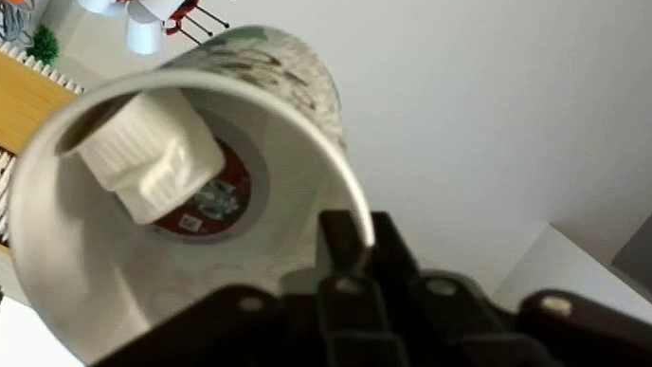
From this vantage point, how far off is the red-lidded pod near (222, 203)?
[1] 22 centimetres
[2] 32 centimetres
[1] 22 centimetres
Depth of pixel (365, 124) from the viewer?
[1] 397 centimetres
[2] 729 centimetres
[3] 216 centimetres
[3] 216 centimetres
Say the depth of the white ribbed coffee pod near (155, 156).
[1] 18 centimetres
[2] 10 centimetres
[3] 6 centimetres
[1] 18 centimetres
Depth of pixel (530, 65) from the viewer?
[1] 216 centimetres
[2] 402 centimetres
[1] 216 centimetres
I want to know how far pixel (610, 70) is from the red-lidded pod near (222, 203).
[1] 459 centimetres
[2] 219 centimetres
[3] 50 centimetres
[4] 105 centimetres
[2] 219 centimetres
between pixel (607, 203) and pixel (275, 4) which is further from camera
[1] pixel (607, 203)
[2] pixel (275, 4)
[1] pixel (607, 203)
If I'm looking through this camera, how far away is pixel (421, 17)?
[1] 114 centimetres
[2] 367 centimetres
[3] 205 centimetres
[3] 205 centimetres
